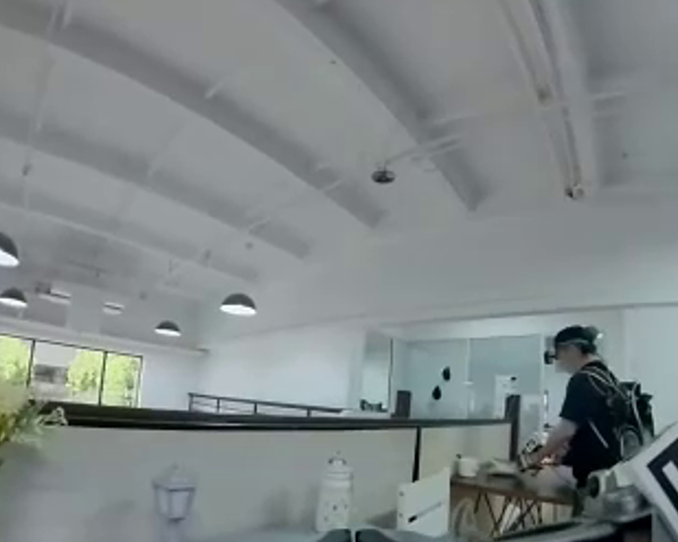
Compute the depth of the spot at 543,137 in camera coordinates.
A: 2.0 m
B: 2.9 m
B
camera to the spot at 262,369 distance pls
A: 5.0 m
B: 2.6 m
A
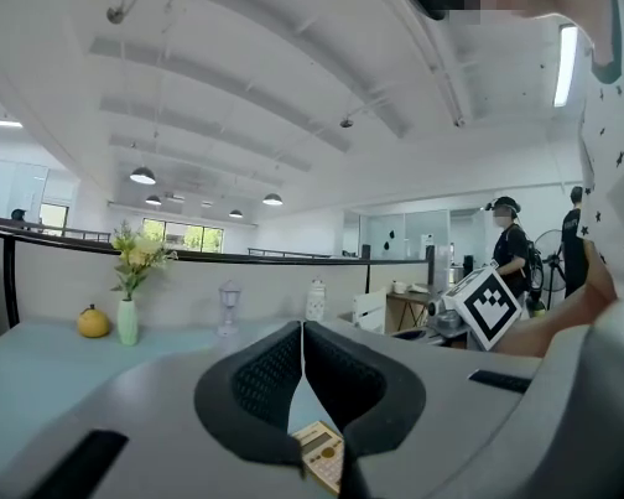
Compute the depth of the spot at 229,279 in camera coordinates.
A: 0.5 m
B: 0.3 m
C: 0.7 m
C
camera to the spot at 343,224 distance pls
A: 3.0 m
B: 4.7 m
C: 7.4 m
B
